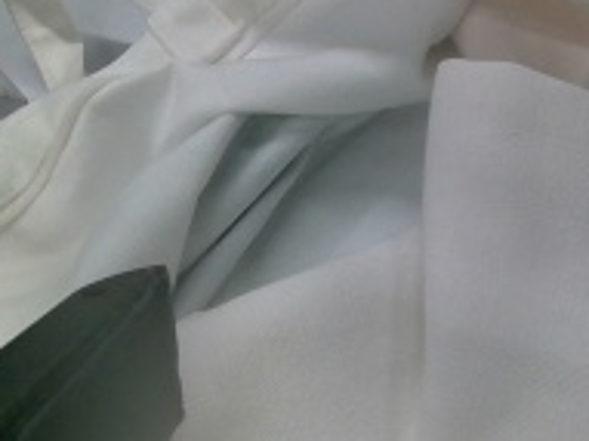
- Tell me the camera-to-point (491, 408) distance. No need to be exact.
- 14 cm
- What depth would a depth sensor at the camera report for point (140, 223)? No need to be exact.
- 19 cm
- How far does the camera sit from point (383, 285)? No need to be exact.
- 16 cm
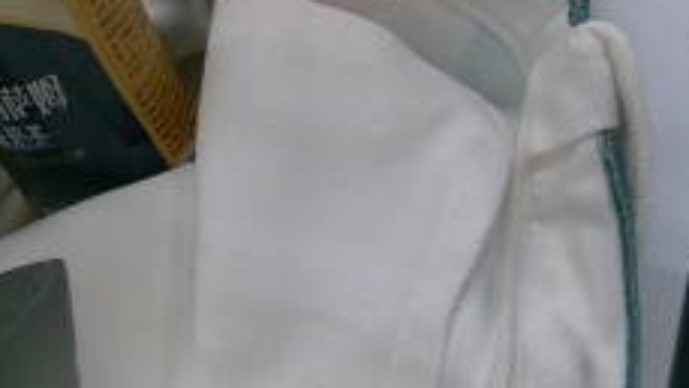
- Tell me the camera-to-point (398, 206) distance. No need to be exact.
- 15 cm
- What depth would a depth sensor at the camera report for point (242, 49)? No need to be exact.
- 16 cm
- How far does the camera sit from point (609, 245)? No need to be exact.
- 14 cm
